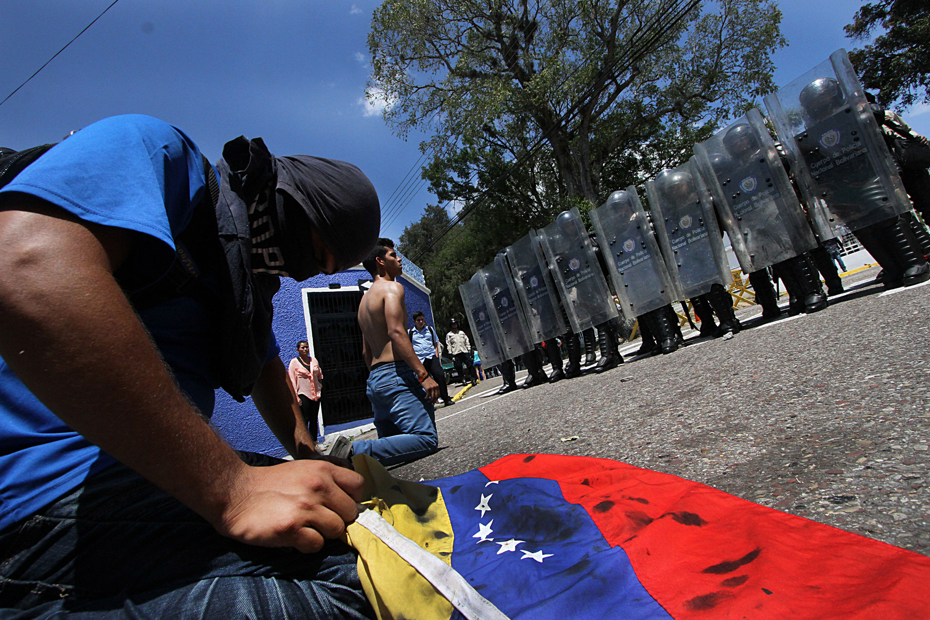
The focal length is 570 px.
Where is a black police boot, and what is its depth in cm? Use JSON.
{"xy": [882, 251], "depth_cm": 379.8}
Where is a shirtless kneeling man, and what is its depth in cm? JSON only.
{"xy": [393, 370], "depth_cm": 305.9}
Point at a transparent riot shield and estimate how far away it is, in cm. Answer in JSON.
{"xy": [837, 148], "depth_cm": 389.5}
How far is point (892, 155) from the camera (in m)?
3.764
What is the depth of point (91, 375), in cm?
102.2
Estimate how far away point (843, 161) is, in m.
3.890
